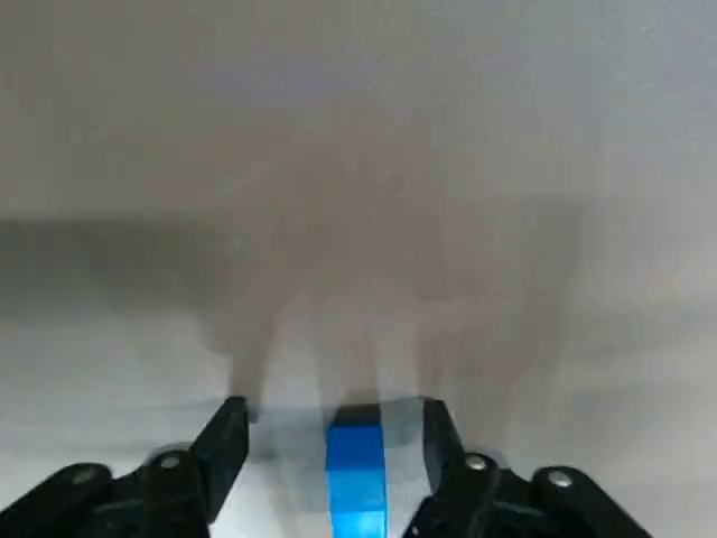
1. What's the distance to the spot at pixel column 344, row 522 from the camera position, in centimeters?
about 14.3 cm
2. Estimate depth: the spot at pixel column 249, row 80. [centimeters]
about 10.7 cm
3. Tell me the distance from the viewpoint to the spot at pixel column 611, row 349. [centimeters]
about 14.4 cm
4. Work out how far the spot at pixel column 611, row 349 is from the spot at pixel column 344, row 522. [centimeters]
about 10.6 cm
